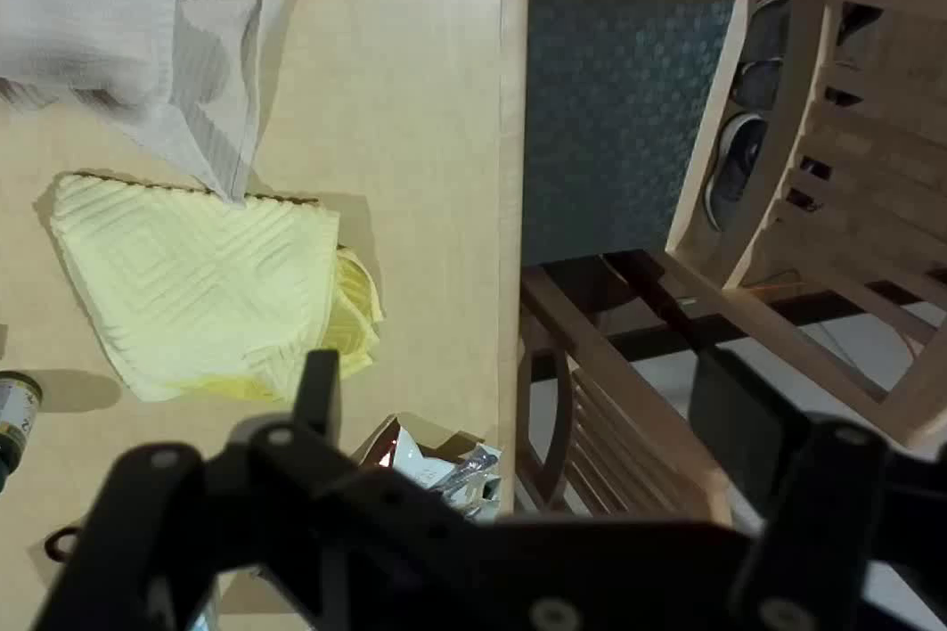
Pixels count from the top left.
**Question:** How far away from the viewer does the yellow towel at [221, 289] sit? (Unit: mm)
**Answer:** About 510 mm

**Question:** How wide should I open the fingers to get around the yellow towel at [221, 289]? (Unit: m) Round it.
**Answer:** About 0.16 m

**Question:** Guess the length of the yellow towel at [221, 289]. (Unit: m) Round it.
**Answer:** About 0.26 m

